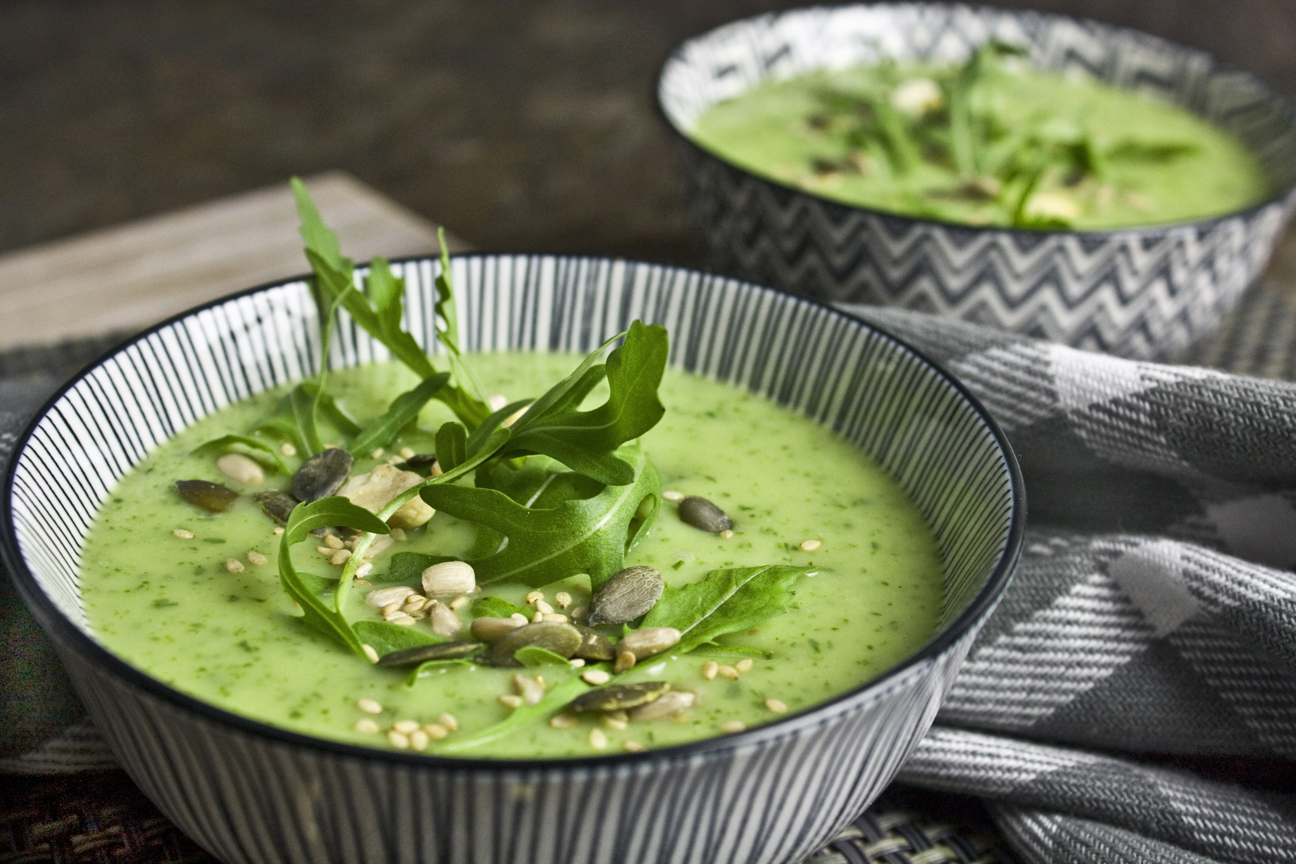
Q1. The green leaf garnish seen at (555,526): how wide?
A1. 2.3 cm

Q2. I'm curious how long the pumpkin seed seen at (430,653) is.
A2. 1.5 cm

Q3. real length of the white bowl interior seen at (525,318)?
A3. 15.6 cm

